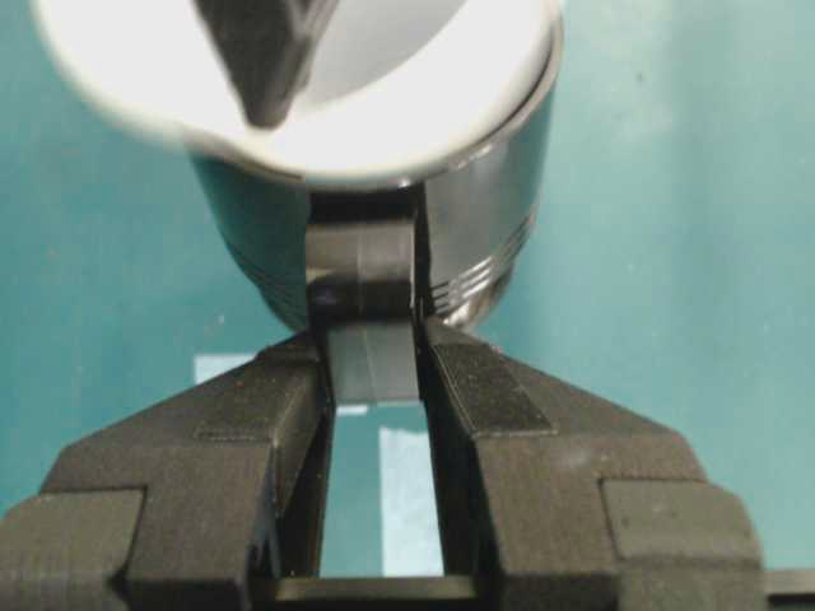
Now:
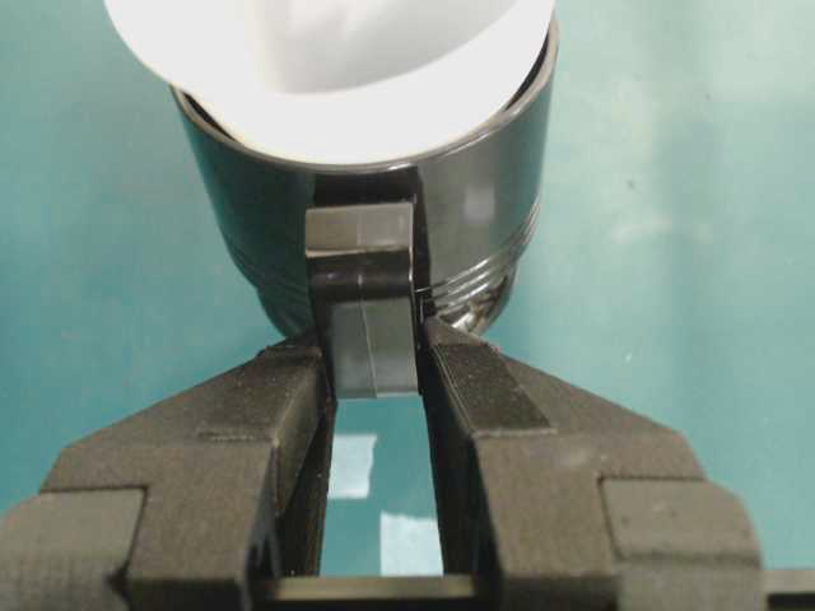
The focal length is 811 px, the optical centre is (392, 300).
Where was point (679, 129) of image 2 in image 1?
[693, 14]
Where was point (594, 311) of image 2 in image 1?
[597, 217]
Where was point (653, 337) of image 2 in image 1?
[657, 244]
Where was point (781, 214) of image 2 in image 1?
[795, 108]
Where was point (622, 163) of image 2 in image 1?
[631, 55]
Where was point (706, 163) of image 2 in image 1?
[720, 53]
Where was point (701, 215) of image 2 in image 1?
[711, 111]
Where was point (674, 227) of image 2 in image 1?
[683, 125]
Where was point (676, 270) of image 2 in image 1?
[683, 172]
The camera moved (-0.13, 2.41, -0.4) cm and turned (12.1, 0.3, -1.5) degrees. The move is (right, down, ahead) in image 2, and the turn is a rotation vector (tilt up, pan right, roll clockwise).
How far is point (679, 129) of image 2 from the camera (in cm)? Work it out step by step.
Match in image 1: (693, 14)
Lens distortion: small
Corrected for the turn = (693, 14) rotated by (-12.1, -0.3, 1.5) degrees = (679, 203)
Parallax in y = 203 − 129 = 74 px
Pixels from centre = 203 − 300 = -97 px
Depth = (focal length × move down − pixels from centre × move ahead) ÷ parallax = (811 × 2.41 − (-97) × (-0.4)) ÷ 74 = (1954.51 − 38.8) ÷ 74 = 1915.71 ÷ 74 = 25.9 cm
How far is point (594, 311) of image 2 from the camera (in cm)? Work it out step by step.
Match in image 1: (597, 217)
Lens distortion: small
Corrected for the turn = (597, 217) rotated by (-12.1, -0.3, 1.5) degrees = (593, 394)
Parallax in y = 394 − 311 = 83 px
Pixels from centre = 394 − 300 = 94 px
Depth = (focal length × move down − pixels from centre × move ahead) ÷ parallax = (811 × 2.41 − 94 × (-0.4)) ÷ 83 = (1954.51 − (-37.6)) ÷ 83 = 1992.11 ÷ 83 = 24.0 cm
